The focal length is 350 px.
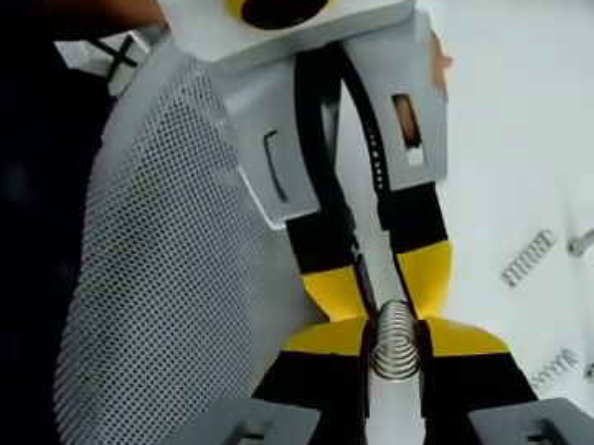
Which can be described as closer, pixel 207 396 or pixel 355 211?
pixel 207 396

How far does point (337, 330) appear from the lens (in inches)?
4.09

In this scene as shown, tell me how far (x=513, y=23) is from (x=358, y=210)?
292 millimetres

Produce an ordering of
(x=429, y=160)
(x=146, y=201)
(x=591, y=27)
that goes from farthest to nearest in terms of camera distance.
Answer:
(x=591, y=27) → (x=146, y=201) → (x=429, y=160)

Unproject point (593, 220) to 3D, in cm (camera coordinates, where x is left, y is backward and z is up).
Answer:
(-23.9, -21.3, -0.8)

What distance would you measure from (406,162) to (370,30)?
48mm

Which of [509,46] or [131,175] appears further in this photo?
[509,46]

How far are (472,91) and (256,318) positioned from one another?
284 millimetres

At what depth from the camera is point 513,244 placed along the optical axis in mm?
234

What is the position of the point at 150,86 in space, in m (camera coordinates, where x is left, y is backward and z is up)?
(0.097, -0.198, 0.080)

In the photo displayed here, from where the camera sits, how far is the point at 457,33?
1.045 ft

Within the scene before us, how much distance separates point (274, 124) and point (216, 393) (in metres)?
0.192

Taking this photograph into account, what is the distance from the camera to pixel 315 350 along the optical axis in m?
0.093

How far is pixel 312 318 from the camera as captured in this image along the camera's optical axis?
281mm

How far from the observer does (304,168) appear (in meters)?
0.126

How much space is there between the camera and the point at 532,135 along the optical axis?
0.834 feet

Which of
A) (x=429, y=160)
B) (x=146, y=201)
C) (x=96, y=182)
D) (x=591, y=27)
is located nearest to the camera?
(x=429, y=160)

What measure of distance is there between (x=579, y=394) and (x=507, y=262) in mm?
128

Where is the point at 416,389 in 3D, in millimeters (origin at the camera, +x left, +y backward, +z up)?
(-79, -226, -126)

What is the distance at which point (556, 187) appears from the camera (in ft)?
0.764

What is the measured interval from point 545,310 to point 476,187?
11.8 cm

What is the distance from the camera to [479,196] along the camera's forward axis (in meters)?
0.255

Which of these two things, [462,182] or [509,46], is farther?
[509,46]
